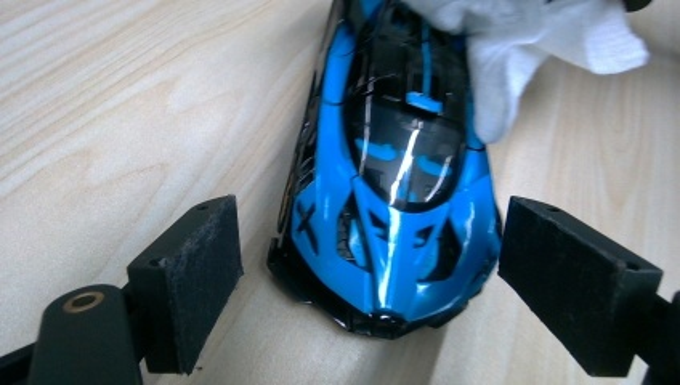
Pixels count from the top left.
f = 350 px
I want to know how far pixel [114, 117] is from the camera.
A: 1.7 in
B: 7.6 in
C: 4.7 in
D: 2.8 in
C
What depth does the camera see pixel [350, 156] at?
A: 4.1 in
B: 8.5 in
A
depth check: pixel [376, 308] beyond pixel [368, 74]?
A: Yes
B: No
B
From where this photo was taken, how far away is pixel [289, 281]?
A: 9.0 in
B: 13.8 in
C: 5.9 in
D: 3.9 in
D
